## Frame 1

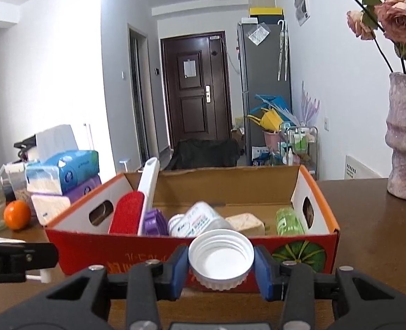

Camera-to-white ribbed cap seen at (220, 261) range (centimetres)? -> Around 13.5 cm
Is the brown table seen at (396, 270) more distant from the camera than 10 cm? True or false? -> True
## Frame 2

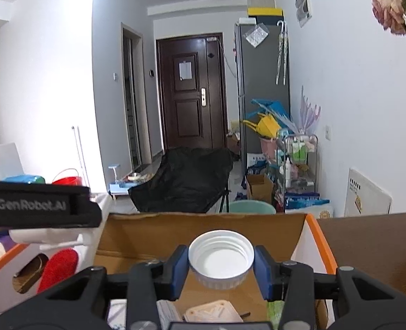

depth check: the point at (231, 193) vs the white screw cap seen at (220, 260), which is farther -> The point at (231, 193)
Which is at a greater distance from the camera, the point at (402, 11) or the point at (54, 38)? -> The point at (54, 38)
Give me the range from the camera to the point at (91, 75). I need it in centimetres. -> Around 235.0 cm
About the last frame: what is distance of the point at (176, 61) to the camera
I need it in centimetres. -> Around 431.6 cm
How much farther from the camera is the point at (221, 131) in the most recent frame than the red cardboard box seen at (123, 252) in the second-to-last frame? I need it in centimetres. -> 427.2 cm
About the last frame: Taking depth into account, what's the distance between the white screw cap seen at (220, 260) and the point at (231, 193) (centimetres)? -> Around 233.0 cm
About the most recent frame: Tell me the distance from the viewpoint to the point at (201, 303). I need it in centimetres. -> Around 24.3 cm
